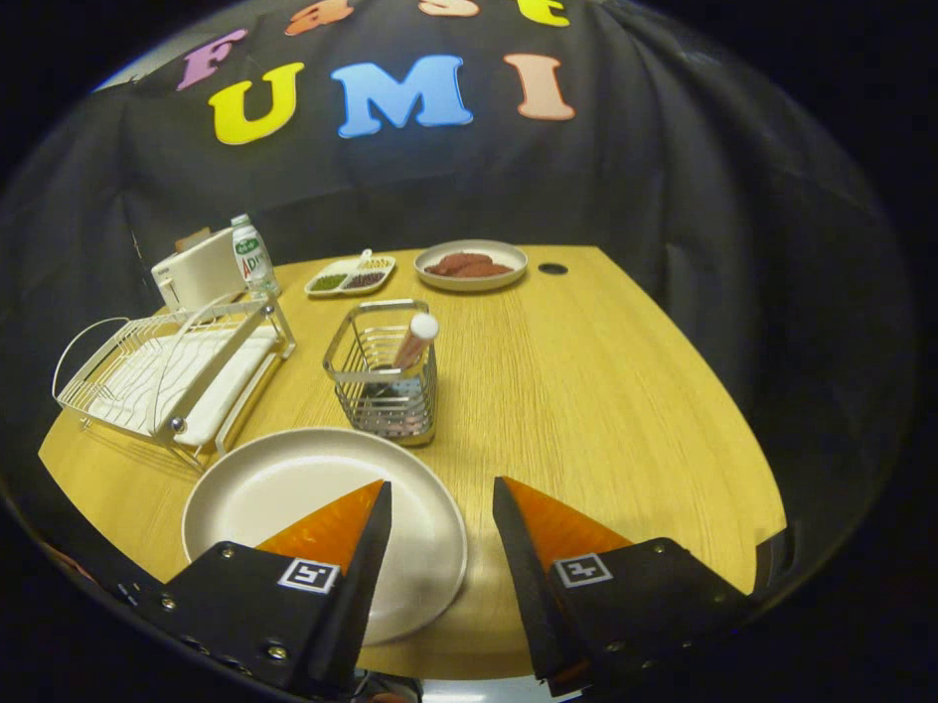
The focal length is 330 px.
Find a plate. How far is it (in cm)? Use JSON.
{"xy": [499, 249], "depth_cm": 61.3}
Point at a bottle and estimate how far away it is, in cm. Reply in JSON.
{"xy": [247, 242], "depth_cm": 46.9}
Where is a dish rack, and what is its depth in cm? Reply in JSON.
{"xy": [185, 358], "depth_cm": 41.1}
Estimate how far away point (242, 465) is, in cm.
22.7
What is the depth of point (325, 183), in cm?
68.3
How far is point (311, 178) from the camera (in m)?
0.666
